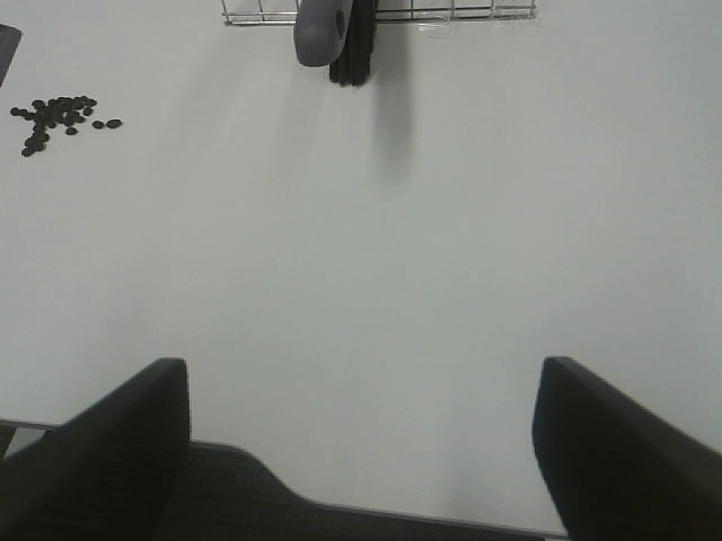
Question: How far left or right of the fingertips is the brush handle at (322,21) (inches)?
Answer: left 0.7 in

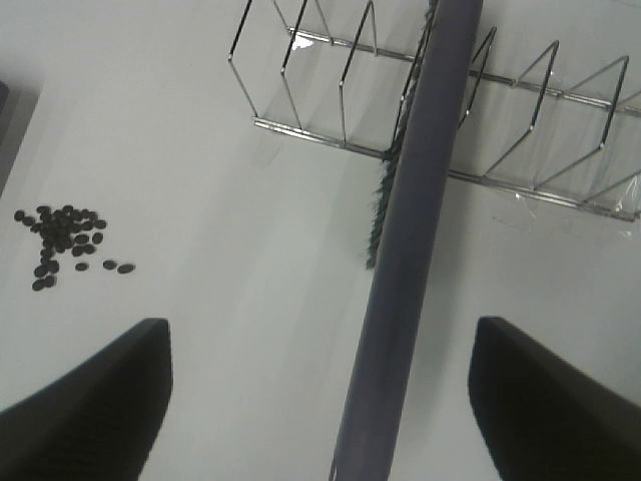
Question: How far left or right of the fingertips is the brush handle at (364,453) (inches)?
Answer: right 0.9 in

